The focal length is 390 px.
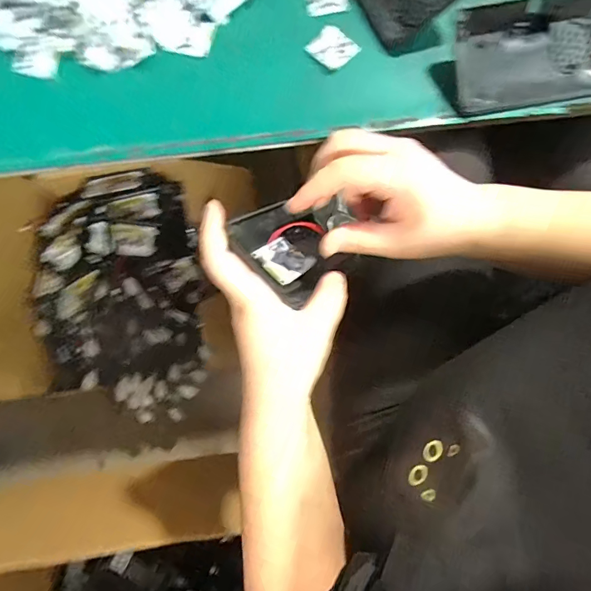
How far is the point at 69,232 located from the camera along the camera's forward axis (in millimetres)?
836

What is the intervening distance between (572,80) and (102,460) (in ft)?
3.824

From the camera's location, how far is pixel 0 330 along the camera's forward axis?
33.60 inches

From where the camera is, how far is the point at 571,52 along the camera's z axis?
14.39 inches

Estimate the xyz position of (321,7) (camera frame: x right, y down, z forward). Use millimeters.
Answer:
(26, -285, 397)

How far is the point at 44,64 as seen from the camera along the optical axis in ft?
1.254

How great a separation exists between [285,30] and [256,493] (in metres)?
0.424

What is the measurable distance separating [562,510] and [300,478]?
0.154 metres

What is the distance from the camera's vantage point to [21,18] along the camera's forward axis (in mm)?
381

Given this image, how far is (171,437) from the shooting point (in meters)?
1.040

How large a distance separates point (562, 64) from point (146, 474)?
795 mm

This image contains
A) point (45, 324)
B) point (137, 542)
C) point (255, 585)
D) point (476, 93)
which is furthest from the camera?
point (45, 324)

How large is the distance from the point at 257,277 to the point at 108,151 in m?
0.213

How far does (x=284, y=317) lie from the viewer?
0.887ft

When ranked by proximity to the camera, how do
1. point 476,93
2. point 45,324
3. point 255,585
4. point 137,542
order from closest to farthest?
point 255,585, point 476,93, point 137,542, point 45,324

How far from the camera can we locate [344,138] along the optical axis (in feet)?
0.846

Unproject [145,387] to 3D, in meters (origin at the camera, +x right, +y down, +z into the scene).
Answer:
(-0.297, 0.184, 0.792)

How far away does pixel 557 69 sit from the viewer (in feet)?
1.213

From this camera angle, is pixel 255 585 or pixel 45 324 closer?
pixel 255 585

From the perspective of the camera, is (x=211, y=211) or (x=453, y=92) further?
(x=453, y=92)

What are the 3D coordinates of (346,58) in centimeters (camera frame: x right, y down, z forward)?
(5.0, -22.7, 38.1)

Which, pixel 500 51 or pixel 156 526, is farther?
pixel 156 526

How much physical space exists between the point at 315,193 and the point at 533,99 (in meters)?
0.261
